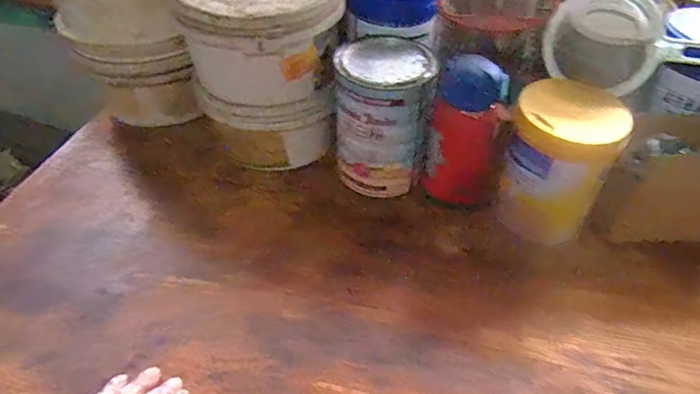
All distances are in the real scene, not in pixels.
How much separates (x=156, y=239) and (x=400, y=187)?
0.309m

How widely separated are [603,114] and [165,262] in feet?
1.744

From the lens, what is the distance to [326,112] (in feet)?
2.170

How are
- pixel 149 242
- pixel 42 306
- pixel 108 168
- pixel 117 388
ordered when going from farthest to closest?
pixel 108 168 > pixel 149 242 > pixel 42 306 > pixel 117 388

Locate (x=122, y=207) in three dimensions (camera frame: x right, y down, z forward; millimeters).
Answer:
(-286, 13, 650)

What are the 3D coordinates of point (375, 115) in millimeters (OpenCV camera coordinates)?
(32, -96, 567)

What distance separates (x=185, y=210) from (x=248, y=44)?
0.759 ft

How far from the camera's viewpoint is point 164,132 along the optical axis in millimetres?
739

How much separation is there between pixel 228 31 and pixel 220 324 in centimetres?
31.6

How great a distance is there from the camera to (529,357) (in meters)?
0.491

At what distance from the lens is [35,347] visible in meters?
0.514

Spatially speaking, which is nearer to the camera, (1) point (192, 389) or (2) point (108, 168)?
(1) point (192, 389)

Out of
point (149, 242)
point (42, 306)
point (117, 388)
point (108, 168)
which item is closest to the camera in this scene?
point (117, 388)

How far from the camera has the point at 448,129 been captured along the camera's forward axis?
59.8 centimetres

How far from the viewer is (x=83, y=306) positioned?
1.782ft

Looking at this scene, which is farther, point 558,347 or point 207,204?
point 207,204

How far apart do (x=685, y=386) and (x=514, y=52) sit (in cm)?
47.5

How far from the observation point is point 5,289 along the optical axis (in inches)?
22.11

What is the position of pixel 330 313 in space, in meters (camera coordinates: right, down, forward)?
(-0.020, 0.130, 0.548)

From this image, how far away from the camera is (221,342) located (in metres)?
0.520

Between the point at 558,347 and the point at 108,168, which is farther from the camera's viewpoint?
the point at 108,168

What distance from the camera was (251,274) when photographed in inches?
23.04

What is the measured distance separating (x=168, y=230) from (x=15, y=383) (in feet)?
0.686
